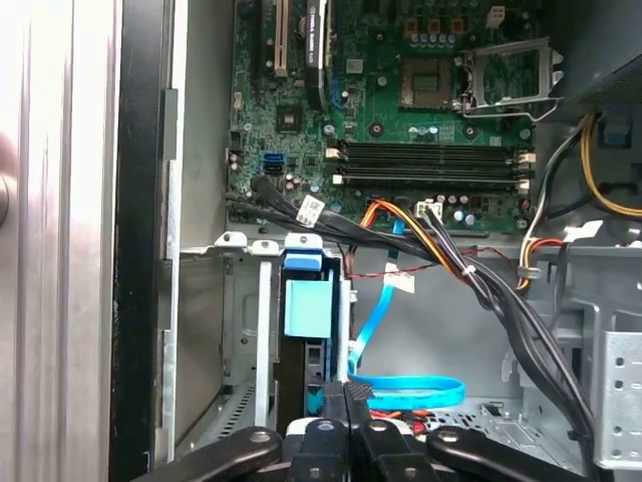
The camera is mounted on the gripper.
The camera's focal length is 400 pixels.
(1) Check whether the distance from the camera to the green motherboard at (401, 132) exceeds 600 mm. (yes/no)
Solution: no
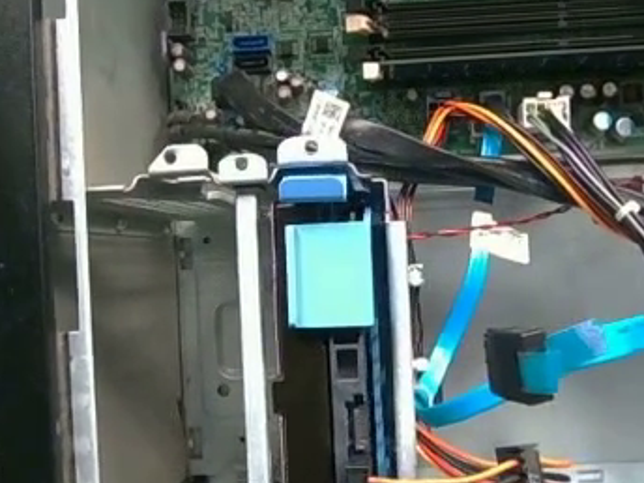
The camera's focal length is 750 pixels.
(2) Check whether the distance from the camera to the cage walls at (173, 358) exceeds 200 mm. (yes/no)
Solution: yes
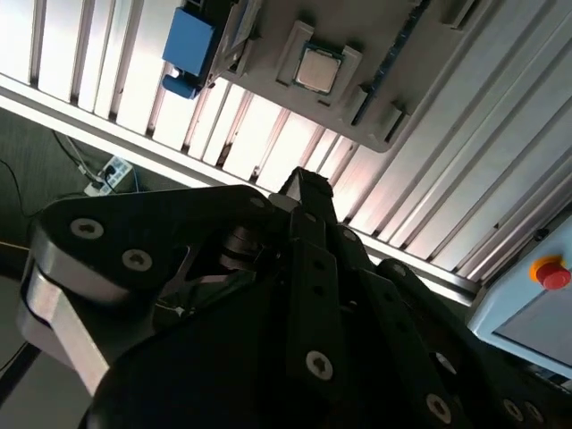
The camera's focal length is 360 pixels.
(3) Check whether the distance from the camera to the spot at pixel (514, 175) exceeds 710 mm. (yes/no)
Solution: no
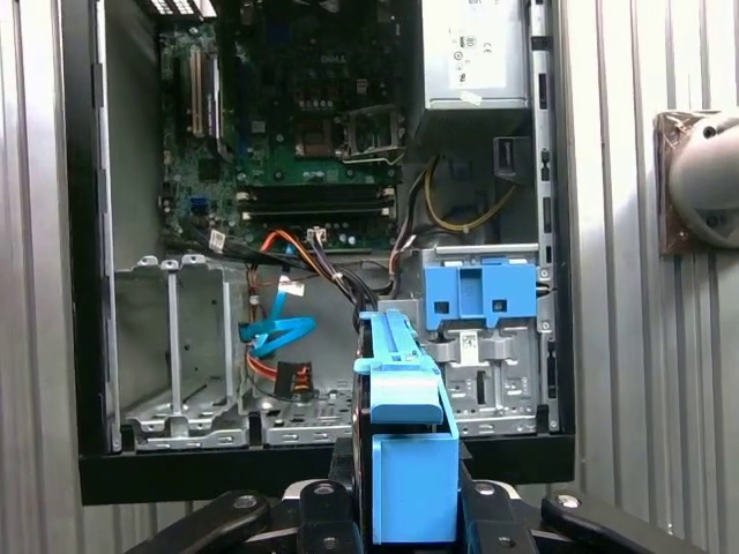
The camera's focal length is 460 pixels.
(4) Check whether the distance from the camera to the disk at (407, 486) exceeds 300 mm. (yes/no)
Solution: no
